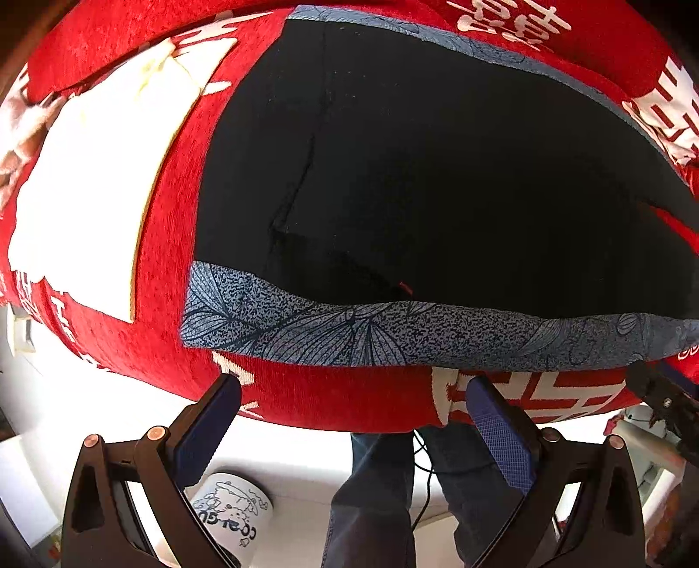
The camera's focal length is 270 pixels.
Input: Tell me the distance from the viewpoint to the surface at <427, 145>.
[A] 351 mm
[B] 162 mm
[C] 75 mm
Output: B
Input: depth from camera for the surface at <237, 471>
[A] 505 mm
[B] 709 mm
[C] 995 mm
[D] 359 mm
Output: B
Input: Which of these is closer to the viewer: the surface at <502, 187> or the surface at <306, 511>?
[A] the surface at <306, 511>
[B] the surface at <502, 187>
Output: B
